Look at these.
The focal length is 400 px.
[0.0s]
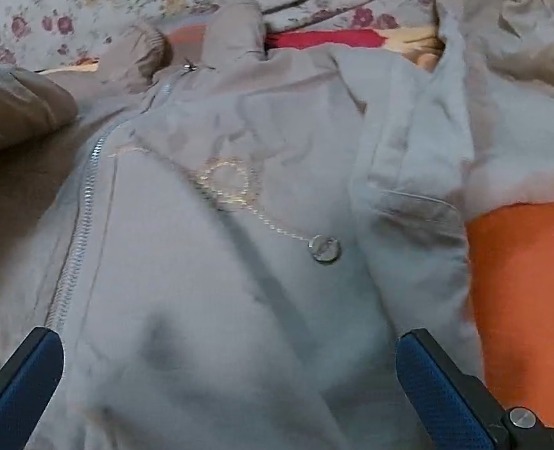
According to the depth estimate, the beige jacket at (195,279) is 163mm from the camera.
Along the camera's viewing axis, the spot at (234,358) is 140mm out.
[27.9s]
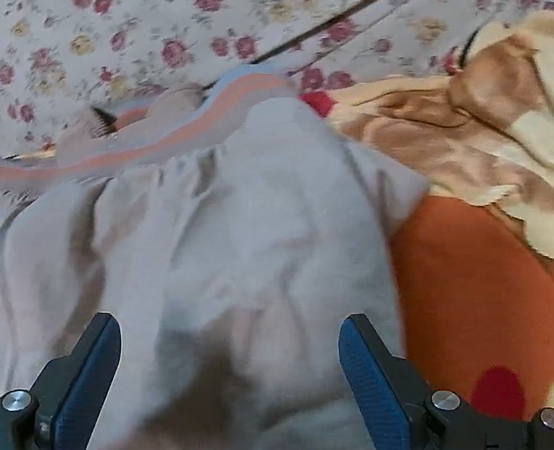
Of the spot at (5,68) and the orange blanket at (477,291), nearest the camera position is the orange blanket at (477,291).
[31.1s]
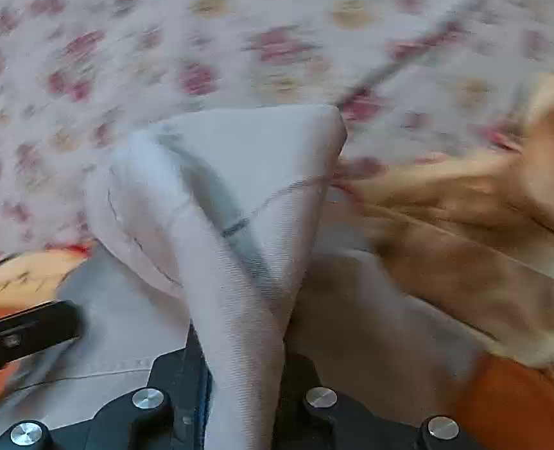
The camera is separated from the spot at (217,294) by 86mm.
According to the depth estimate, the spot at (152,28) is 274mm from the camera.
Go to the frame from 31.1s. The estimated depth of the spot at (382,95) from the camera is 252mm.
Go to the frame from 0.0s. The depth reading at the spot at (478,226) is 187mm.
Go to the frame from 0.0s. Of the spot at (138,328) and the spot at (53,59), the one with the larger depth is the spot at (53,59).
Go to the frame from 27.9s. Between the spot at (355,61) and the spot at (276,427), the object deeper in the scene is the spot at (355,61).
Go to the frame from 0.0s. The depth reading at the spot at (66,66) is 370mm.
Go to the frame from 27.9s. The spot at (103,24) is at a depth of 330mm.
